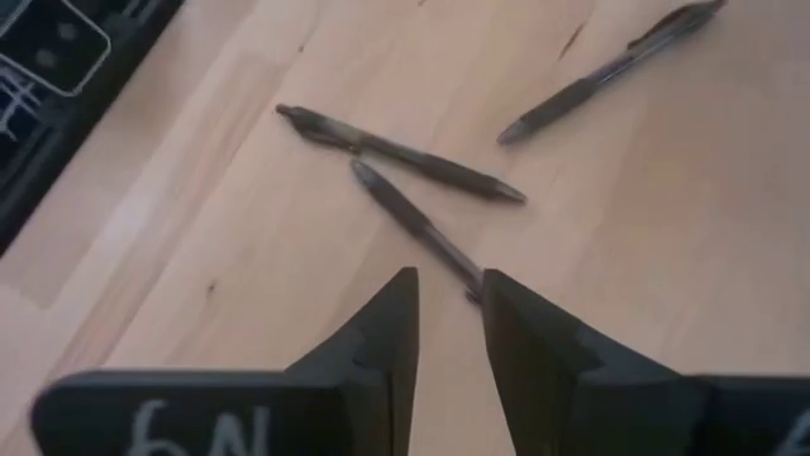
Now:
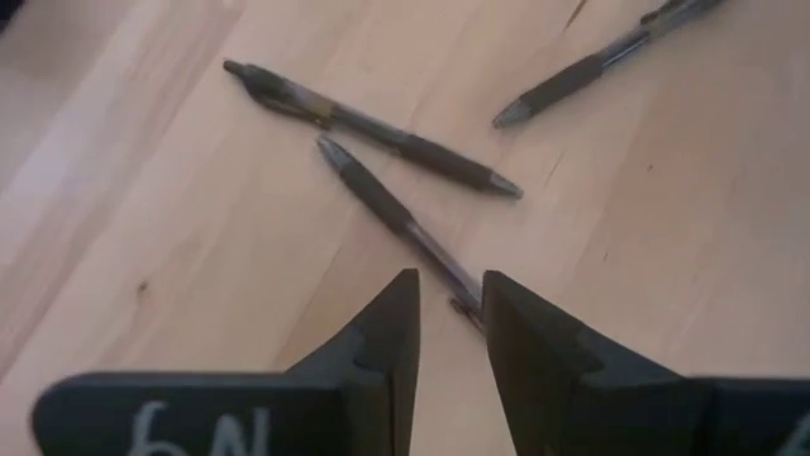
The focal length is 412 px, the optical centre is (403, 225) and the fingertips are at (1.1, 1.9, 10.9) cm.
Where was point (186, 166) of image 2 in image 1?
[246, 189]
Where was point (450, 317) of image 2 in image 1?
[465, 309]
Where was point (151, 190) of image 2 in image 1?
[218, 210]
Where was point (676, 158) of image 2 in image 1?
[668, 164]
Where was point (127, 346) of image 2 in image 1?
[196, 338]
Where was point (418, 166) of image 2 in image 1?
[435, 180]
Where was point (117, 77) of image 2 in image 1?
[195, 124]
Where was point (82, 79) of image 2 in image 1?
[170, 128]
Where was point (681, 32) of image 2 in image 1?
[665, 54]
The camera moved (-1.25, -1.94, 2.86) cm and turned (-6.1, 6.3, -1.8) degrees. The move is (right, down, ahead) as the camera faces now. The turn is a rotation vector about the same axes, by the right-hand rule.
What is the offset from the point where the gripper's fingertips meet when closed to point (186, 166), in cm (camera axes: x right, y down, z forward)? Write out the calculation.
In image 1: (246, 189)
Lens distortion: small
Without the rotation = (246, 189) rotated by (6.1, -6.3, 1.8) degrees = (191, 135)
Parallax in y = 135 - 166 = -31 px
Pixels from centre = 135 - 225 = -90 px
Depth = (focal length * move down - pixels from centre * move ahead) / parallax = (412 * (-1.94) - (-90) * 2.86) / (-31) = (-799.28 - (-257.4)) / (-31) = -541.88 / (-31) = 17.5 cm
Right of the camera = (x - centre x) * depth / focal length = (186 - 403) * 17.5 / 412 = -9.2 cm
Down from the camera = (y - centre y) * depth / focal length = (166 - 225) * 17.5 / 412 = -2.5 cm
From the fingertips = (right, down, depth) - fingertips = (-9.2, -2.5, 17.5) - (1.1, 1.9, 10.9) = (-10.3, -4.4, 6.6) cm
Between the fingers? no
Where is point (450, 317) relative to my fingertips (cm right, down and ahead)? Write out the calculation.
In image 1: (465, 309)
Lens distortion: small
Without the rotation = (465, 309) rotated by (6.1, -6.3, 1.8) degrees = (417, 265)
Parallax in y = 265 - 317 = -52 px
Pixels from centre = 265 - 225 = 40 px
Depth = (focal length * move down - pixels from centre * move ahead) / parallax = (412 * (-1.94) - 40 * 2.86) / (-52) = (-799.28 - 114.4) / (-52) = -913.68 / (-52) = 17.6 cm
Right of the camera = (x - centre x) * depth / focal length = (450 - 403) * 17.6 / 412 = 2.0 cm
Down from the camera = (y - centre y) * depth / focal length = (317 - 225) * 17.6 / 412 = 3.9 cm
From the fingertips = (right, down, depth) - fingertips = (2.0, 3.9, 17.6) - (1.1, 1.9, 10.9) = (0.9, 2.0, 6.7) cm
Between the fingers? no
